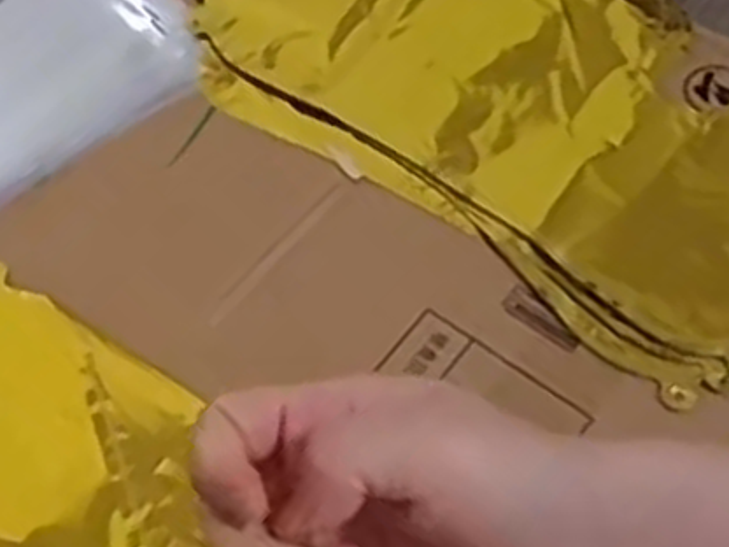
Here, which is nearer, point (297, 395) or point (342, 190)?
point (297, 395)

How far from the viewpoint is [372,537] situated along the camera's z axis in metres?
0.34

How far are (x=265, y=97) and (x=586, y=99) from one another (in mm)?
170

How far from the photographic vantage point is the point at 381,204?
0.63 m

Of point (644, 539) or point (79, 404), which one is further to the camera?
point (79, 404)

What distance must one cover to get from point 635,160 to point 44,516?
33.2cm

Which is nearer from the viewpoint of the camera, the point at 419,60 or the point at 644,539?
the point at 644,539

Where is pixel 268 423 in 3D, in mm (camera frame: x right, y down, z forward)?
(-25, 39, 328)

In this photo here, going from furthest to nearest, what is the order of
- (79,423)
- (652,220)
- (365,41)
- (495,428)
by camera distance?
(365,41) > (652,220) > (79,423) > (495,428)

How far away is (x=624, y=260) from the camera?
60.0 centimetres

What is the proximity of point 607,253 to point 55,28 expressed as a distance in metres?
0.33

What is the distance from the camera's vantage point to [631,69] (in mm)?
673

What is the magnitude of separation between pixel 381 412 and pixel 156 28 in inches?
16.59

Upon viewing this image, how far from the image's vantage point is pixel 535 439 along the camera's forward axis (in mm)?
327

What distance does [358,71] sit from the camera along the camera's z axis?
0.66 metres

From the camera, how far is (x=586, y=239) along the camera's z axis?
605 mm

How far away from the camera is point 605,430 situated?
0.56 meters

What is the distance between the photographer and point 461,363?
1.888 ft

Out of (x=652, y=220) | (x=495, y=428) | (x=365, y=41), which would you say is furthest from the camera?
(x=365, y=41)

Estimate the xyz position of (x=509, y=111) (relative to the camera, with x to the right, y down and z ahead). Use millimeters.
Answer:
(75, -84, 638)

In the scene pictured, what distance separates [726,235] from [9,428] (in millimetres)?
351

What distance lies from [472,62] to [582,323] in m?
0.16

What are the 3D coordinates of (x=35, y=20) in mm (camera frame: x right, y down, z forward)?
(-189, -145, 694)
